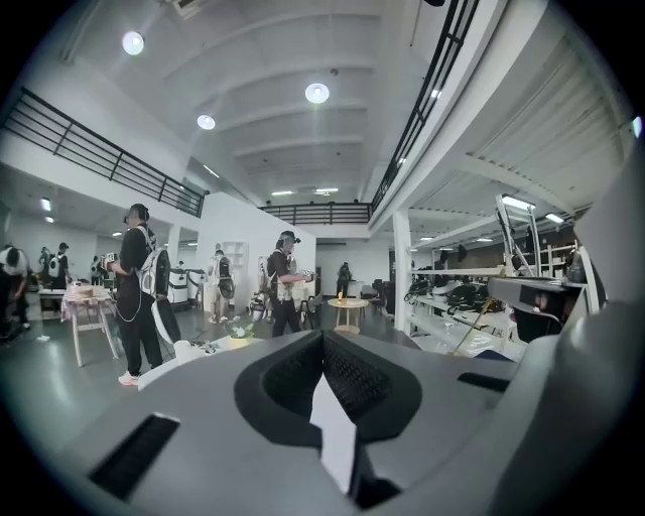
Question: Pick the farther one: point (347, 171) or point (375, 165).
Answer: point (347, 171)

Question: Pick the farther one: point (327, 224) or point (378, 228).
Answer: point (327, 224)

Question: Pick the farther one: point (282, 130) or point (399, 270).
Answer: point (282, 130)

